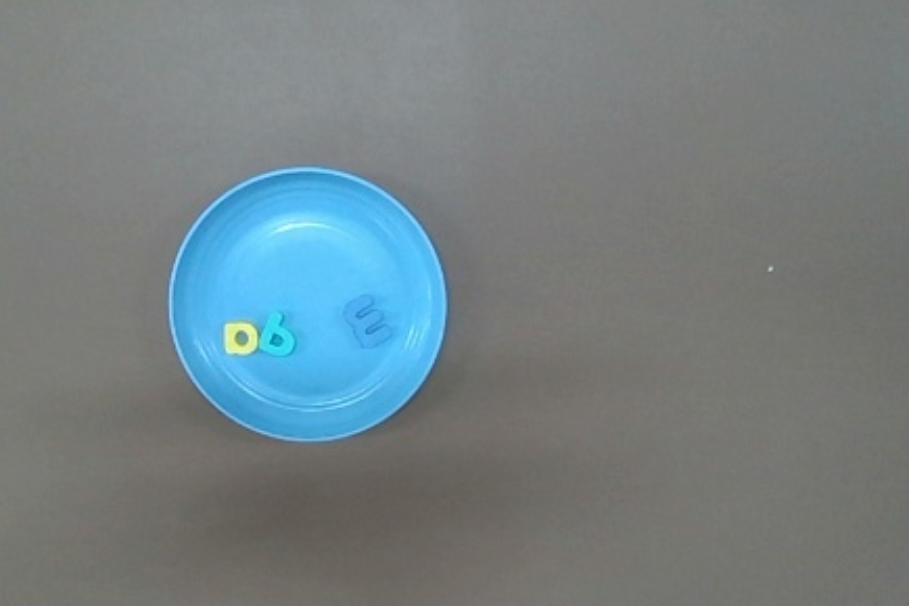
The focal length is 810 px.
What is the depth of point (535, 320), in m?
0.605
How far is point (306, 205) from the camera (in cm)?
58.1
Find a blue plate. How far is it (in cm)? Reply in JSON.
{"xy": [308, 283], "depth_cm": 59.3}
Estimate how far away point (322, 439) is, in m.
0.590
